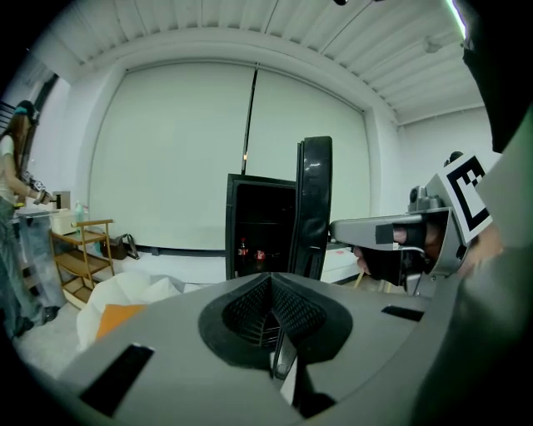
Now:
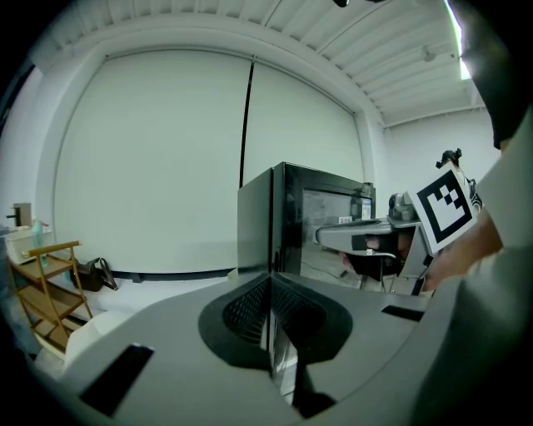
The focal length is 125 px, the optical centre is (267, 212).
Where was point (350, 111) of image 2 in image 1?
[358, 110]
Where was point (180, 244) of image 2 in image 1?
[192, 226]
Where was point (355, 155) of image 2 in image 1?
[362, 154]
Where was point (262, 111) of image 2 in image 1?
[265, 116]
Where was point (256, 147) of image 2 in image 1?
[258, 149]
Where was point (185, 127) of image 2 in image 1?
[198, 134]
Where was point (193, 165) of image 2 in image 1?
[205, 165]
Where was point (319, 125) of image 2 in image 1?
[322, 125]
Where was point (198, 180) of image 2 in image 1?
[208, 177]
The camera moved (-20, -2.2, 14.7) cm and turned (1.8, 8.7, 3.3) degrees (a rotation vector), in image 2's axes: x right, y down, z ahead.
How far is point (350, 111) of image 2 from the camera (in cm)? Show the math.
Same point in image 1: (358, 110)
Lens distortion: too large to triangulate
Estimated depth ≈ 145.2 cm
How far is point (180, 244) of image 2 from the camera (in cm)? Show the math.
Same point in image 1: (192, 226)
Lens distortion: too large to triangulate
Estimated depth ≈ 73.2 cm
